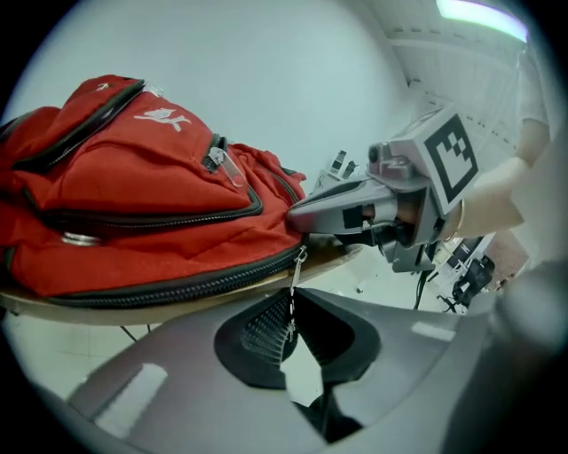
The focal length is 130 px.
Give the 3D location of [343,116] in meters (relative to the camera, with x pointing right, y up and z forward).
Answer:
(0.560, 1.062, 1.016)

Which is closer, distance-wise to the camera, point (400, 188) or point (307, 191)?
point (400, 188)

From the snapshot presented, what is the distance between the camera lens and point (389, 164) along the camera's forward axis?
103mm

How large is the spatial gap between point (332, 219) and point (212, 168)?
0.11 m

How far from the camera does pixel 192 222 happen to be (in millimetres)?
82

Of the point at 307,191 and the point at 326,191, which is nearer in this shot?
the point at 326,191

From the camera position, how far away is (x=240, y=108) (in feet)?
2.13

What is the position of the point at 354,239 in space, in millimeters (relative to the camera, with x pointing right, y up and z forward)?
(90, -17, 163)

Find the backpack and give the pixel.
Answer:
[133,205]

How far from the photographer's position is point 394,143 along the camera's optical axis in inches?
3.78

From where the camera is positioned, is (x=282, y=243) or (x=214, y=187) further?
(x=282, y=243)

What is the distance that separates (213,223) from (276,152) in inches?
41.39

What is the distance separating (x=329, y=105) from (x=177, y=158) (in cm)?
136.2

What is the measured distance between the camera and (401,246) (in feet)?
0.36

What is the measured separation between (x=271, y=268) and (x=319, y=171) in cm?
142.6

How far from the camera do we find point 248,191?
0.522 ft

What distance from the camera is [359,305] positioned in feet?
0.24

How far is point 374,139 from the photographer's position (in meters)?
1.44
